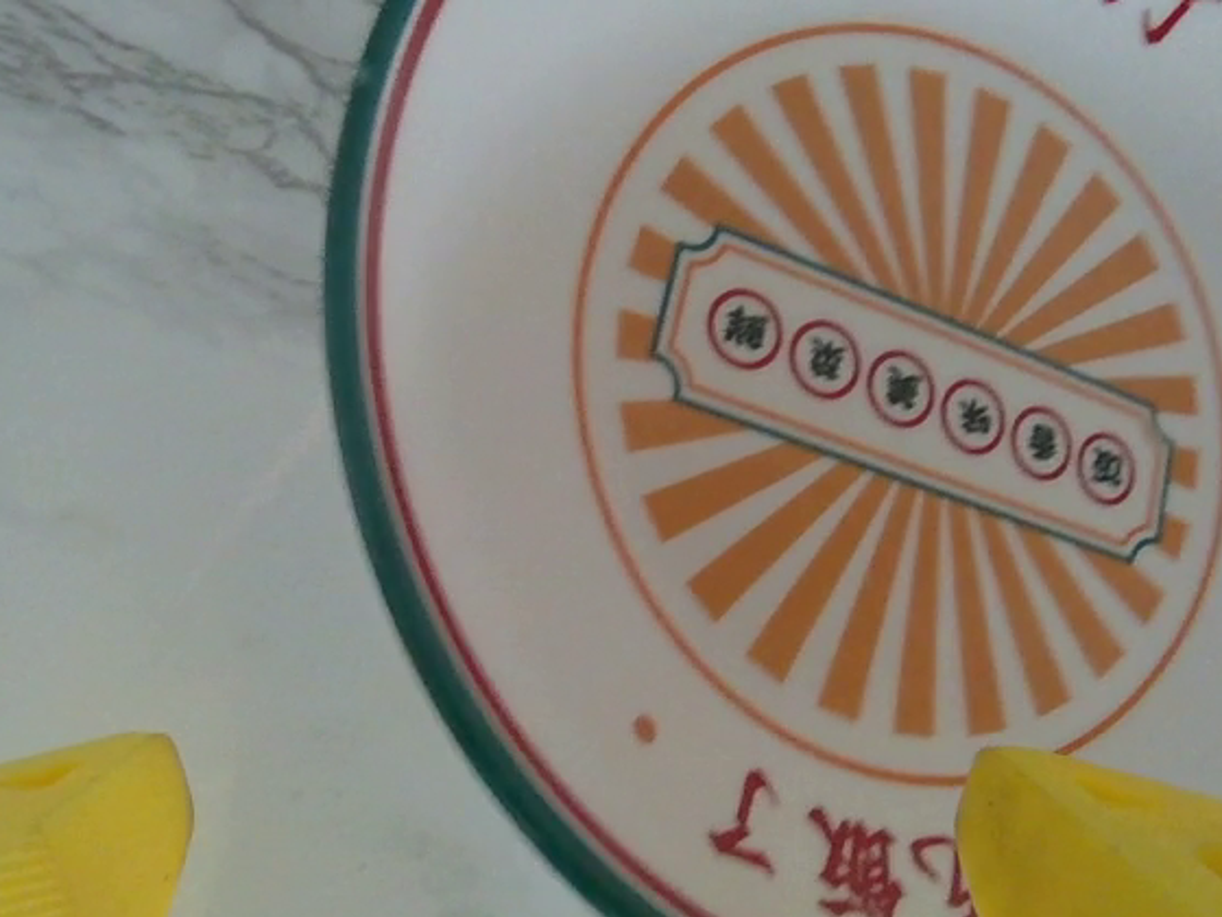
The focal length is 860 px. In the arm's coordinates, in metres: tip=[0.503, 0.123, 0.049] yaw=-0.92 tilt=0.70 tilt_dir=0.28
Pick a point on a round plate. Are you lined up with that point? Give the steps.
Round plate: at (780, 348)
Spot straight below the gripper: (563, 779)
Error right in the image ≈ 0.041 m
Error up in the image ≈ 0.063 m
Image right, in the arm's axes = (cos(yaw), sin(yaw)) = (cos(-0.92), sin(-0.92)) = (0.606, -0.796)
Image up, in the arm's axes = (-sin(yaw), cos(yaw)) = (0.796, 0.606)
Move = error right * image right + error up * image up = 0.041 * (0.606, -0.796) + 0.063 * (0.796, 0.606) = (0.075, 0.006) m
Goal = tip + move = (0.503, 0.123) + (0.075, 0.006) = (0.578, 0.129) m
Distance to move = sqrt(0.075^2 + 0.006^2) = 0.075 m
Lined up (within 0.02 m)? 0.075 >= 0.02, so no
